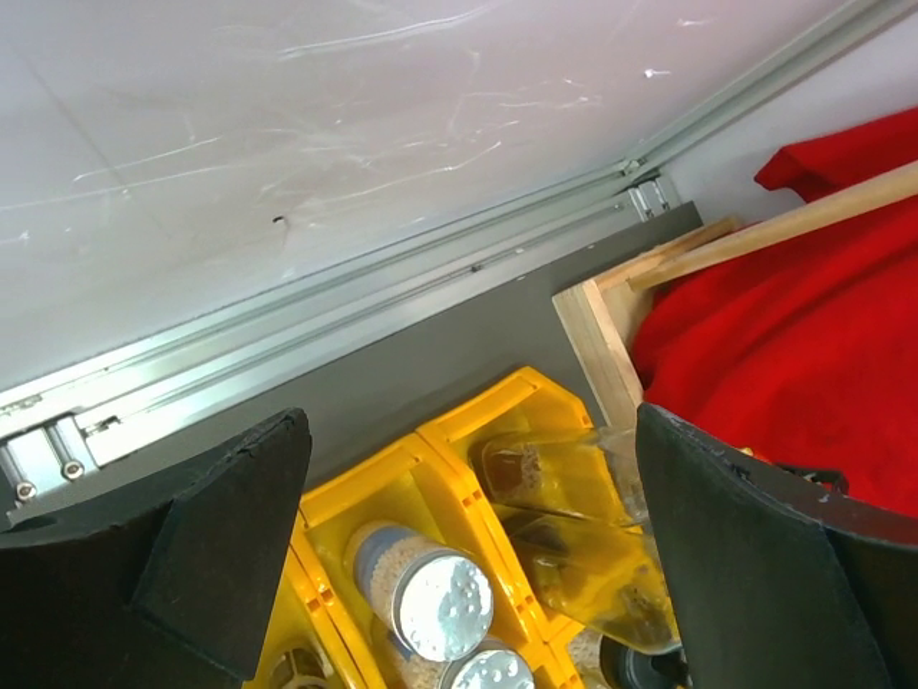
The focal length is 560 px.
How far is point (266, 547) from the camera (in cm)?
11.8
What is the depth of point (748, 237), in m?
0.45
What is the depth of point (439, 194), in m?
0.46
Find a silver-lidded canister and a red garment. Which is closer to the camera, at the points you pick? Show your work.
Silver-lidded canister: at (422, 587), depth ~ 30.7 cm
Red garment: at (782, 348), depth ~ 41.0 cm
Comparison: 30.7 < 41.0
Closer: silver-lidded canister
